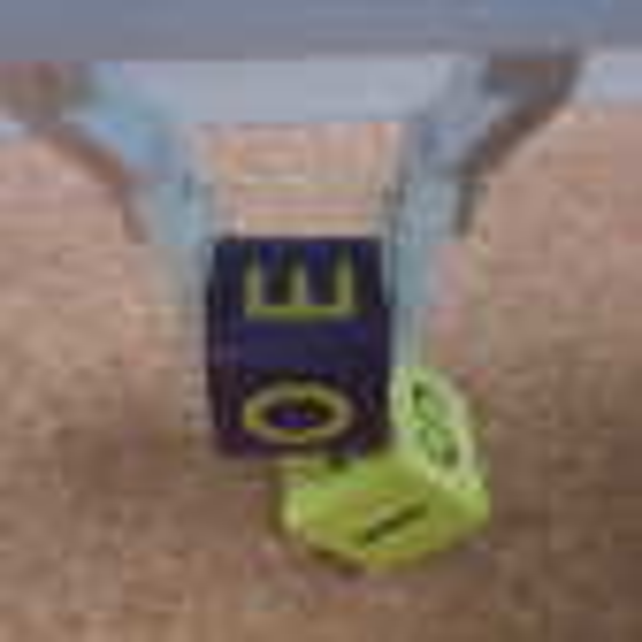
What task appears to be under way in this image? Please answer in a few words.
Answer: Picking up or stacking lettered blocks
Looking at this photo, what's the depth of the spot at (515, 179) (inches)?
Answer: 13.2 inches
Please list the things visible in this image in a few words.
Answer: Gripper, dark purple block, yellow block, speckled brown surface
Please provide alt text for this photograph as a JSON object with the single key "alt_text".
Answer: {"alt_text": "A gripper holds a dark purple block with yellow letters beside a yellow block with dark markings, above a speckled brown surface."}
how far away is the purple block at (294, 340) from the yellow block at (393, 477)
I need it in inches.
Answer: 1.5 inches
